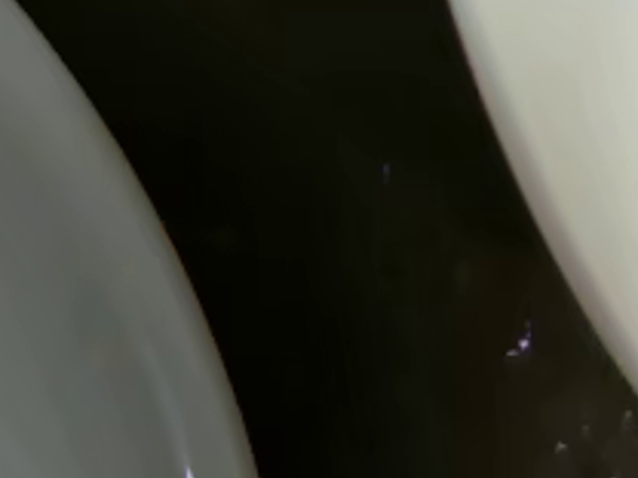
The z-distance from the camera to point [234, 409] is 4 inches.
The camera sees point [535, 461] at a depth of 4 inches.
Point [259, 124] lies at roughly 4 inches from the camera.
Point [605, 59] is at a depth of 3 inches.
